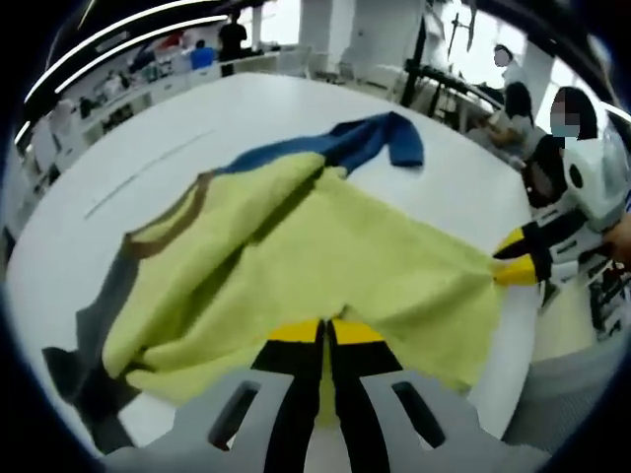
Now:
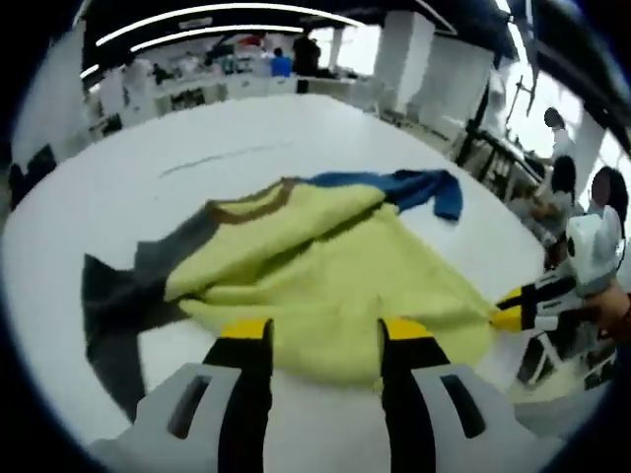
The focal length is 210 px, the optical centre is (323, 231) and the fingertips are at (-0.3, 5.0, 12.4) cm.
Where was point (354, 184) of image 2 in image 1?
[278, 158]
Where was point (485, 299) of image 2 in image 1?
[481, 252]
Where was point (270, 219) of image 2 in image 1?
[187, 236]
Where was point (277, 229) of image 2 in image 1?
[192, 248]
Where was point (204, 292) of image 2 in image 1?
[142, 357]
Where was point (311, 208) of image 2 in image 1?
[228, 206]
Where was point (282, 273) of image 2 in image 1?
[213, 307]
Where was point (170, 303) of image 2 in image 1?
[118, 380]
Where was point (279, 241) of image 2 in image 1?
[196, 267]
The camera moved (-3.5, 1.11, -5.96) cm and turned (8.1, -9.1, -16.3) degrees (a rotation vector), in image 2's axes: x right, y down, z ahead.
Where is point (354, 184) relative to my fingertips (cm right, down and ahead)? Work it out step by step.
Match in image 1: (278, 158)
Lens distortion: too large to triangulate
Depth by eye: about 29.1 cm
Right of the camera = (x - centre x) * depth / focal length = (354 - 323) * 29.1 / 210 = 4.3 cm
Down from the camera = (y - centre y) * depth / focal length = (184 - 231) * 29.1 / 210 = -6.5 cm
Offset = (right, down, depth) - fingertips = (4.3, -6.5, 29.1) - (-0.3, 5.0, 12.4) = (4.6, -11.5, 16.7) cm
Between the fingers? no
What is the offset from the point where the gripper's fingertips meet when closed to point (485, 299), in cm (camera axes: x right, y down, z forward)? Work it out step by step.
Match in image 1: (481, 252)
Lens distortion: too large to triangulate
Depth by eye: about 20.8 cm
Right of the camera: about 21.8 cm
Down from the camera: about 9.1 cm
Offset = (right, down, depth) - fingertips = (21.8, 9.1, 20.8) - (-0.3, 5.0, 12.4) = (22.1, 4.1, 8.4) cm
Between the fingers? no
